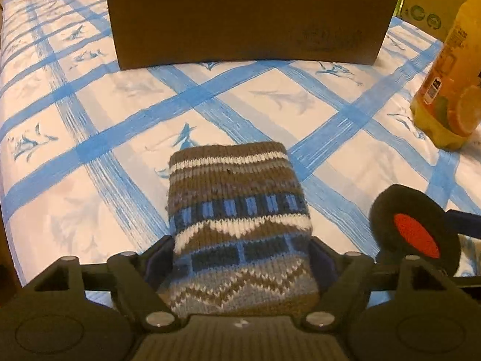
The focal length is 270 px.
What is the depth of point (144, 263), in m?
0.101
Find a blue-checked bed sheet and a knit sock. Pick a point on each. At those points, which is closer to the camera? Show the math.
Blue-checked bed sheet: at (88, 134), depth ~ 21.6 cm
Knit sock: at (239, 212), depth ~ 14.5 cm
Compare the depths: 14.5 < 21.6
Closer to the camera: knit sock
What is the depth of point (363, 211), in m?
0.189
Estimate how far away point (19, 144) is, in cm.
20.3
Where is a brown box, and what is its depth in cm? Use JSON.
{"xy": [188, 4], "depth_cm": 23.2}
